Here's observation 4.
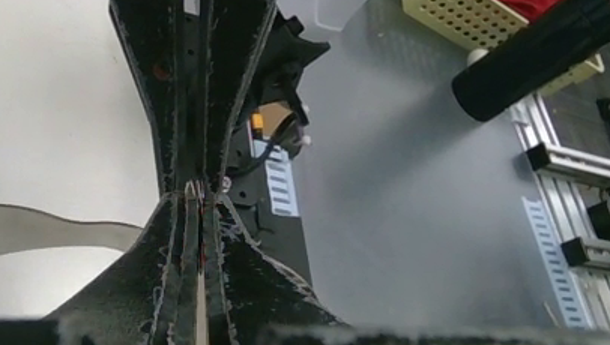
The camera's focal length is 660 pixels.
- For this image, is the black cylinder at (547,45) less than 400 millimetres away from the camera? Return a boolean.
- false
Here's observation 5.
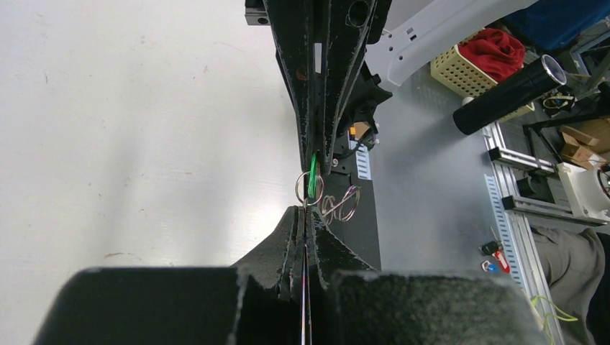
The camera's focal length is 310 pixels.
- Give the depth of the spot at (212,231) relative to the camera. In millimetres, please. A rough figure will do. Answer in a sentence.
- From the viewpoint of this photo, the spot at (212,231) is 398 millimetres away.
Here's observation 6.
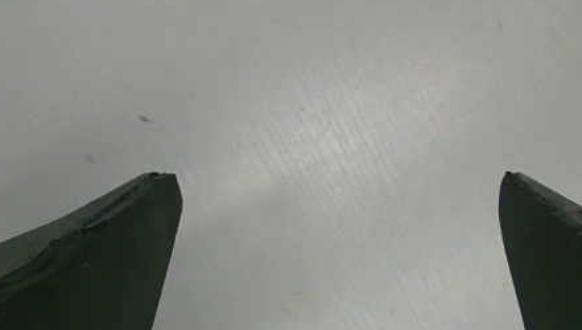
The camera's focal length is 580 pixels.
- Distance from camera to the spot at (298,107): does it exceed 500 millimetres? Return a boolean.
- false
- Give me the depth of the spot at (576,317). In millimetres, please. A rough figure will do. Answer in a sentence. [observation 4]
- Relative to the camera, the spot at (576,317) sits at a depth of 769 millimetres.
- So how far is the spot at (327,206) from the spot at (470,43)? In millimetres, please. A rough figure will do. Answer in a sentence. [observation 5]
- Measured point to point, the spot at (327,206) and the spot at (470,43) are 613 millimetres apart.
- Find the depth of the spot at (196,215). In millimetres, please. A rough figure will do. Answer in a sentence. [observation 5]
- The distance between the camera and the spot at (196,215) comes out to 396 millimetres.
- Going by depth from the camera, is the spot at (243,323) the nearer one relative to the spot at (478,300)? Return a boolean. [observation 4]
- true
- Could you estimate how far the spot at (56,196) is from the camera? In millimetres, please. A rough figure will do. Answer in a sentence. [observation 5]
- Measured from the camera, the spot at (56,196) is 336 millimetres away.
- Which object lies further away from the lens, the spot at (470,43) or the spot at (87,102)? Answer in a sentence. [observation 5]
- Comparing how far the spot at (470,43) and the spot at (87,102) are from the camera, the farther is the spot at (470,43).
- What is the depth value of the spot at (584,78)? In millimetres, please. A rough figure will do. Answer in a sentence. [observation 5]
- The spot at (584,78) has a depth from the camera of 2842 millimetres.
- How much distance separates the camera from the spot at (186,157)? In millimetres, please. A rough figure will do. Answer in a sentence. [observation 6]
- Looking through the camera, the spot at (186,157) is about 327 millimetres away.
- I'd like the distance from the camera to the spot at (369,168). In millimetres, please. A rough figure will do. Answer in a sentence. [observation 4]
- From where the picture was taken, the spot at (369,168) is about 680 millimetres away.
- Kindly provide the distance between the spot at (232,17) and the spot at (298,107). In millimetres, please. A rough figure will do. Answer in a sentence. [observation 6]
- The 3D distance between the spot at (232,17) and the spot at (298,107) comes to 65 millimetres.
